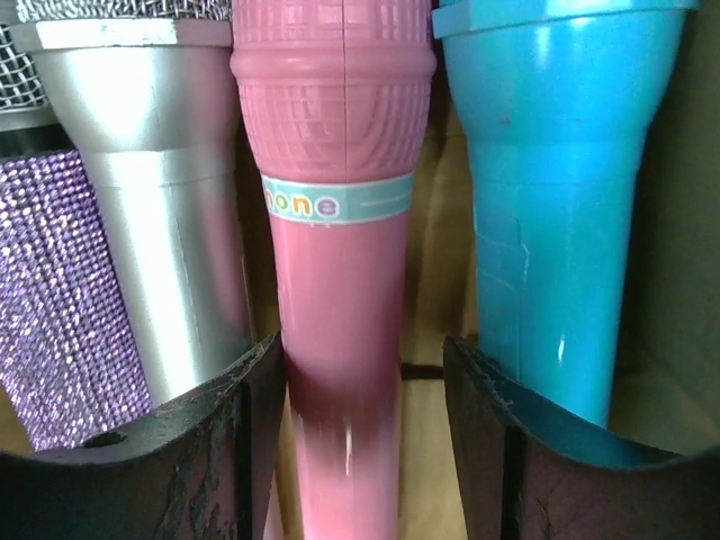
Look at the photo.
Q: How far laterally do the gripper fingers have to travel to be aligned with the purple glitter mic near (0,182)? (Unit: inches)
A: 3.4 in to the left.
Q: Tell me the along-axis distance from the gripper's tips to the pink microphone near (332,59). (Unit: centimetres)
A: 0.9 cm.
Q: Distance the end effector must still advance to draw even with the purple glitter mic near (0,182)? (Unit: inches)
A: 0.5 in.
